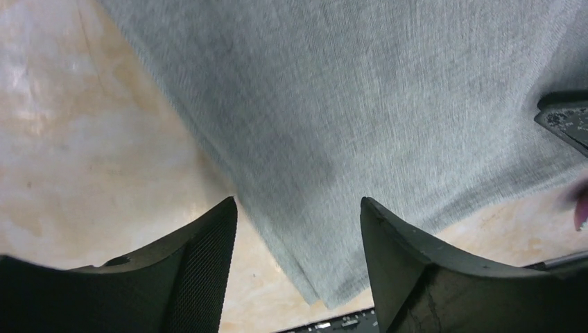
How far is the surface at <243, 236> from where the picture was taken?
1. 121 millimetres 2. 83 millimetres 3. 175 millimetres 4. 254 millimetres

3

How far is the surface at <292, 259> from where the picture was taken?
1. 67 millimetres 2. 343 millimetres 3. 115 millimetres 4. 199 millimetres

4

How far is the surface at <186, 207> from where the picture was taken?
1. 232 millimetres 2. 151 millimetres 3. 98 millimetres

2

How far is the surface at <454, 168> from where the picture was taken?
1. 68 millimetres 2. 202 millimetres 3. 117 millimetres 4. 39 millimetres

2

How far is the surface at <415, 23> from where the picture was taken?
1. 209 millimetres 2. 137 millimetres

2

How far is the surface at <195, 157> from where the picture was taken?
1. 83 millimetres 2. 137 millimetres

2

